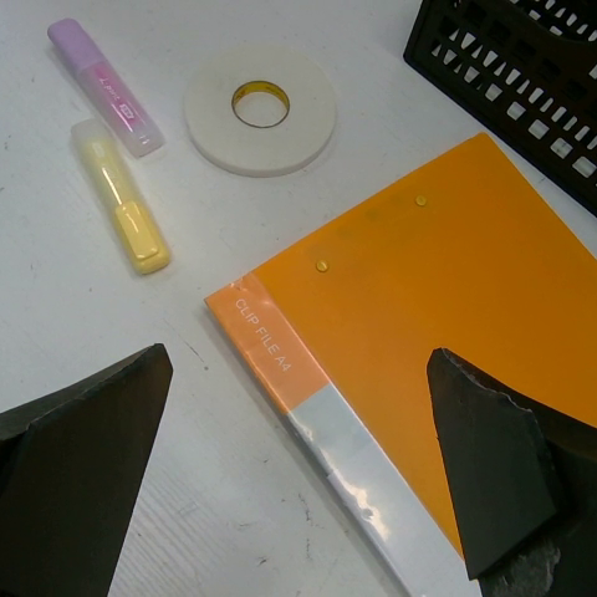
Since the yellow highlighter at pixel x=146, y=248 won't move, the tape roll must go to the left in the image to meet it.
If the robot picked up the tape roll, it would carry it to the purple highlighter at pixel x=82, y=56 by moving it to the left in the frame.
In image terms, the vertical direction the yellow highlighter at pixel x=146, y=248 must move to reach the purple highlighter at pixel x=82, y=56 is up.
